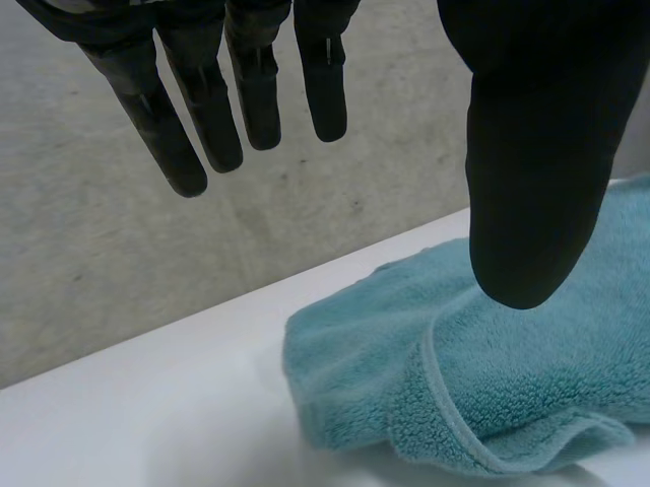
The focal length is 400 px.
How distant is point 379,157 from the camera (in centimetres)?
69.0

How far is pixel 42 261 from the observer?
0.487m

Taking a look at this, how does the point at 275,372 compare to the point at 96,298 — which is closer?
the point at 275,372

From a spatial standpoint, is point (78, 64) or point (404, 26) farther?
point (404, 26)

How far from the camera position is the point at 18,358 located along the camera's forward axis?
1.595ft

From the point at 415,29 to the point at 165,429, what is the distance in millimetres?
710

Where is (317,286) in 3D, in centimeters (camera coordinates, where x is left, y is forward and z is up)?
(1.3, 59.3, -5.9)

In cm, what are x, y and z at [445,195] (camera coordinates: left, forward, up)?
(-22.9, 76.6, 9.9)

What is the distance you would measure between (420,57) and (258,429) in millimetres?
654

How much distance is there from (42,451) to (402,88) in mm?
695

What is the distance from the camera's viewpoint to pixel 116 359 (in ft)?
1.623

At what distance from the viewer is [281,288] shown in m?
0.603

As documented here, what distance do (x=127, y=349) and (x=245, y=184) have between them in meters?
0.276

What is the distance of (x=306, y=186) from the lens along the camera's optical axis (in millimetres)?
635

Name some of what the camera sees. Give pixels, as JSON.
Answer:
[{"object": "towel", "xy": [488, 386]}]

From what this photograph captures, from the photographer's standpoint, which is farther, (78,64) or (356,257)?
(356,257)

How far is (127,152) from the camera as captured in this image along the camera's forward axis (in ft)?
1.693

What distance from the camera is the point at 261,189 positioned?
60.3cm
